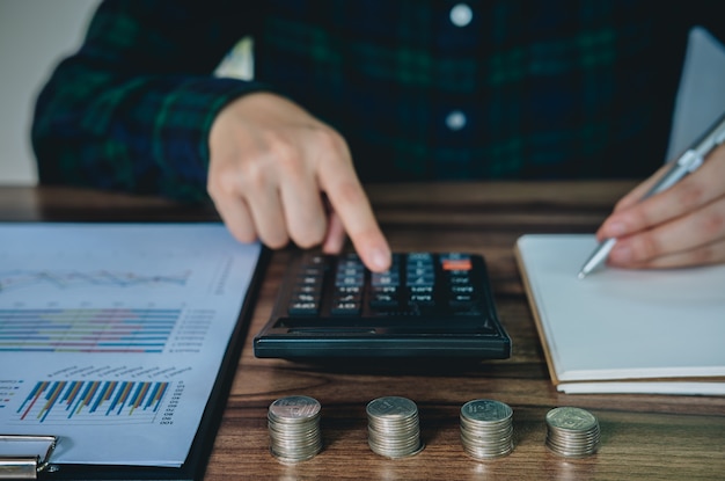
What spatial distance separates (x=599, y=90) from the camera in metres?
1.03

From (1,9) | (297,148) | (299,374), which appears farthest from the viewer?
(1,9)

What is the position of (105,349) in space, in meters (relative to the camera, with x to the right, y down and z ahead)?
(-0.15, 0.07, 0.45)

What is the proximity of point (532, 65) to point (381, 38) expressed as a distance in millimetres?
203

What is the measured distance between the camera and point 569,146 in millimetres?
1051

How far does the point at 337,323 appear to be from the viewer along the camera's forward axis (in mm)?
447

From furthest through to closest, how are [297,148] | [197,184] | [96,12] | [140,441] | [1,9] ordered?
[1,9]
[96,12]
[197,184]
[297,148]
[140,441]

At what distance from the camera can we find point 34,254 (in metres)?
0.61

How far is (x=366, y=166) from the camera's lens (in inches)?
40.9

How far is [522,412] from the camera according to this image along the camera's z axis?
0.39m

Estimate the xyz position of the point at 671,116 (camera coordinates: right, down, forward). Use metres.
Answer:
(0.45, -0.18, 1.11)

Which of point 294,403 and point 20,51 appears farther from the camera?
point 20,51

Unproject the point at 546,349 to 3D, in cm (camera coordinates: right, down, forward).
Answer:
(11, 6, 45)

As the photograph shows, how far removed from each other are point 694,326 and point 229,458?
0.94ft

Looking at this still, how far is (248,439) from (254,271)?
213 millimetres

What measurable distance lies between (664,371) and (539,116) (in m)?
0.67

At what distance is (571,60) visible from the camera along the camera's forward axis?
3.31 ft

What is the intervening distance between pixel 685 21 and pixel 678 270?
0.64 meters

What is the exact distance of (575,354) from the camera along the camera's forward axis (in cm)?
43

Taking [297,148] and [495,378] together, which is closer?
[495,378]

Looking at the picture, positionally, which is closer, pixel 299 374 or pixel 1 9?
pixel 299 374

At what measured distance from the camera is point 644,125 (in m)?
1.08

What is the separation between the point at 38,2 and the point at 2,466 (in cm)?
190
